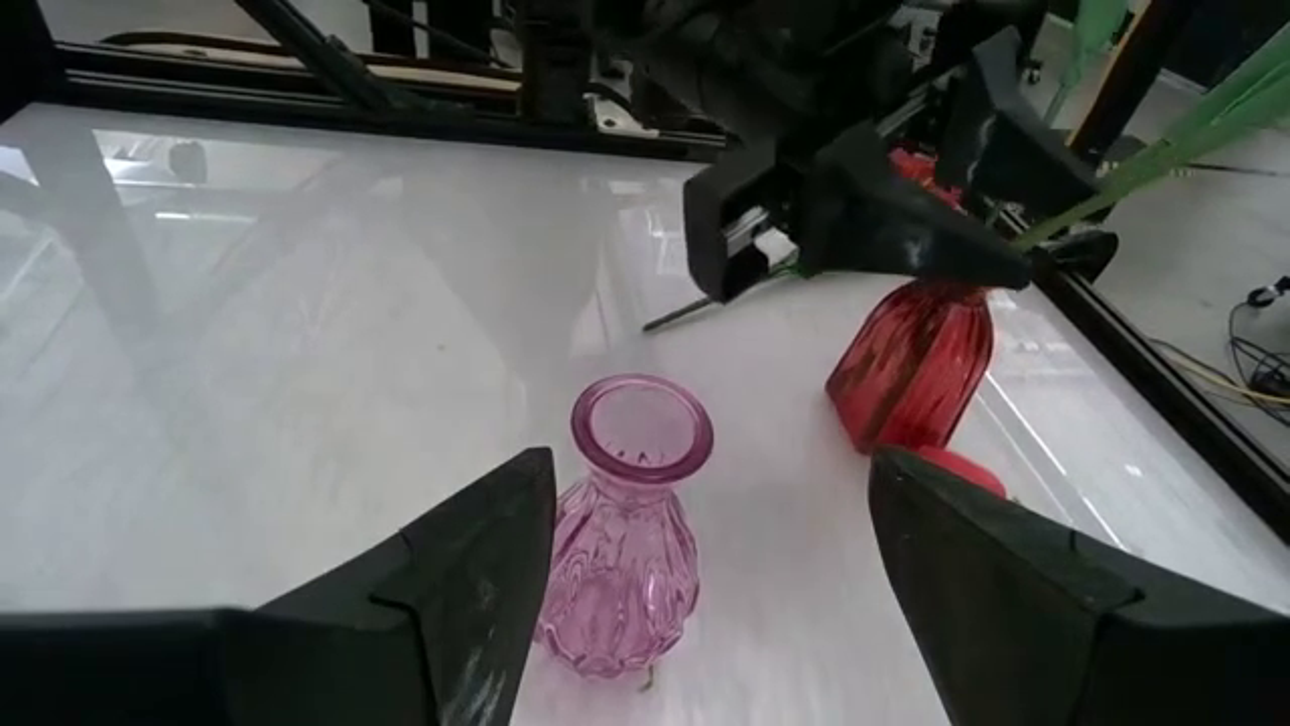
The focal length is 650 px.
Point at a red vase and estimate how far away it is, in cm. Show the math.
Location: (918, 368)
Edges: (856, 334), (969, 396)
Size in pixels = √((969 - 856)² + (396 - 334)²) = 129 px
Physical size ≈ 6.0 cm
Depth = focal length · physical size / size in pixels = 650 · 6.0 / 129 = 30.2 cm
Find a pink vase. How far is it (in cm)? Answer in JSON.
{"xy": [629, 527], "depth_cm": 18.3}
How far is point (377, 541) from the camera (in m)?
0.254
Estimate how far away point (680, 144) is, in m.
0.547
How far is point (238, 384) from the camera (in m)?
0.299
